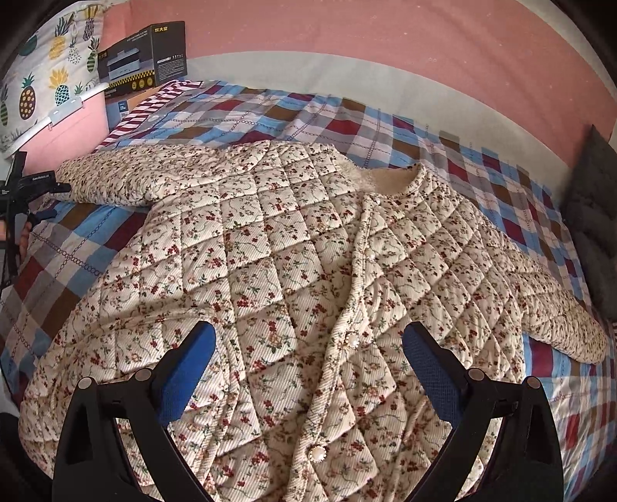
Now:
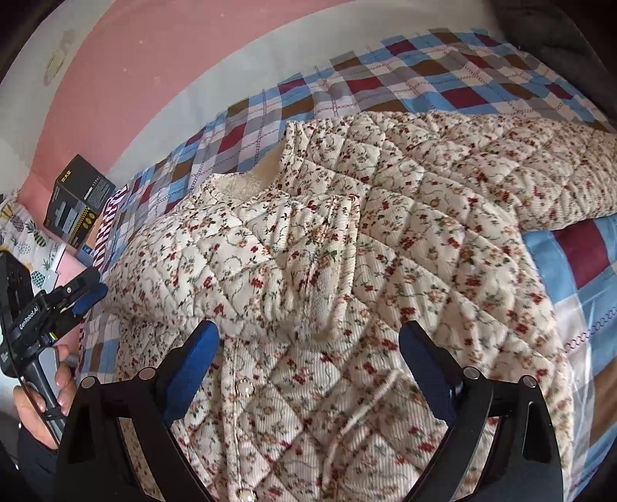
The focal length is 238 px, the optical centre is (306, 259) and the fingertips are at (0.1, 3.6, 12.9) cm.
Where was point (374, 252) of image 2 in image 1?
[461, 290]
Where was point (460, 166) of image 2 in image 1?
[509, 274]
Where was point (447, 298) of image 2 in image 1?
[489, 336]
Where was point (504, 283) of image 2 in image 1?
[513, 344]
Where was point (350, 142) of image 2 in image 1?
[458, 214]
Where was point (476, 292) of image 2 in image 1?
[502, 340]
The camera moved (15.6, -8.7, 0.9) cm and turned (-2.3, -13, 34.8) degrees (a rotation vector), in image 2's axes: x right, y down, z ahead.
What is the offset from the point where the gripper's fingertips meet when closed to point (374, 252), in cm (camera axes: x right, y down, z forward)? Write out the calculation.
In image 1: (461, 290)
Lens distortion: too large to triangulate
Estimated depth ~ 17.1 cm
Right of the camera = (x - centre x) * depth / focal length = (374 - 306) * 17.1 / 238 = 4.9 cm
Down from the camera = (y - centre y) * depth / focal length = (252 - 259) * 17.1 / 238 = -0.5 cm
Offset = (right, down, depth) - fingertips = (4.9, -0.5, 17.1) - (0.1, 3.6, 12.9) = (4.8, -4.1, 4.2) cm
Between the fingers? no
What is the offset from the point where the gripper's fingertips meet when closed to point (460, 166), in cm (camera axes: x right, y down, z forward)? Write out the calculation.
In image 1: (509, 274)
Lens distortion: too large to triangulate
Estimated depth ~ 16.2 cm
Right of the camera ~ 13.3 cm
Down from the camera ~ -8.0 cm
Offset = (right, down, depth) - fingertips = (13.3, -8.0, 16.2) - (0.1, 3.6, 12.9) = (13.2, -11.6, 3.3) cm
Between the fingers? no
